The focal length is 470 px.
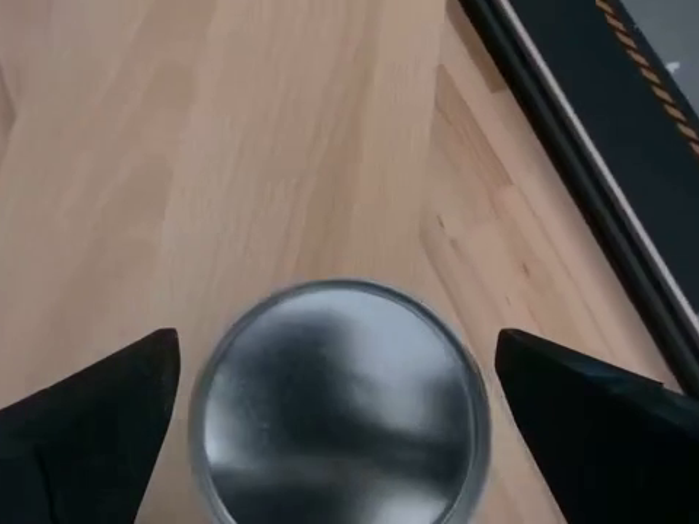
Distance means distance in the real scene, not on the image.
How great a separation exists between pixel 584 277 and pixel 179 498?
0.333m

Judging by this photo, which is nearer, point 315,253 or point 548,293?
point 315,253

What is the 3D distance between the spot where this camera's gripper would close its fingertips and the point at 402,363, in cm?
1.3

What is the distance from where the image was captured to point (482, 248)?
1.252ft

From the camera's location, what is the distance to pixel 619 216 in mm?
382

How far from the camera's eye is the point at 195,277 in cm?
20.7

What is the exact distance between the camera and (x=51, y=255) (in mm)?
200

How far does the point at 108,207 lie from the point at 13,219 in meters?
0.043

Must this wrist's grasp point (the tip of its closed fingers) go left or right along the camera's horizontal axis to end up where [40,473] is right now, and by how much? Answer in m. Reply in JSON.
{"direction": "left", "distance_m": 0.038}

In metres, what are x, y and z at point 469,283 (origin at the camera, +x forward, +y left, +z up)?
(0.374, -0.091, -0.016)

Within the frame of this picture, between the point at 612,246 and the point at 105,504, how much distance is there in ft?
1.315

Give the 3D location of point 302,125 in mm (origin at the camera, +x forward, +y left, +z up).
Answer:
(231, 24, 66)

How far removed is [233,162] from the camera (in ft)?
0.726

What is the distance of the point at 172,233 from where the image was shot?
0.209 m

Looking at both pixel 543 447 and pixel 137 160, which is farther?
pixel 137 160

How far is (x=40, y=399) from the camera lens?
67mm

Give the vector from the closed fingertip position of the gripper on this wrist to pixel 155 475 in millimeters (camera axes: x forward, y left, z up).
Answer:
(76, 79, -68)

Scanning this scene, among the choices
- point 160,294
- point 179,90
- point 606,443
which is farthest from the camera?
point 179,90

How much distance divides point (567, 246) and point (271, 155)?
26.9 centimetres

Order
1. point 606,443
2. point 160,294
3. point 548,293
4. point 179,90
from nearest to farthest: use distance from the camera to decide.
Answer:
point 606,443
point 160,294
point 179,90
point 548,293

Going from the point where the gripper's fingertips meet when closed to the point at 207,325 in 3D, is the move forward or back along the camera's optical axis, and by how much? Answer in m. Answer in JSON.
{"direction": "forward", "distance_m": 0.093}

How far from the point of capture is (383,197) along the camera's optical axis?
229 millimetres

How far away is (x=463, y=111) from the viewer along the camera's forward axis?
40.6 cm

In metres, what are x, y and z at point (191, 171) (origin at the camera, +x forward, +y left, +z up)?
(0.217, 0.075, 0.043)

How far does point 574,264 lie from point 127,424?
377 mm

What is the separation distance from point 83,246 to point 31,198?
35mm

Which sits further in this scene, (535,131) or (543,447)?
(535,131)
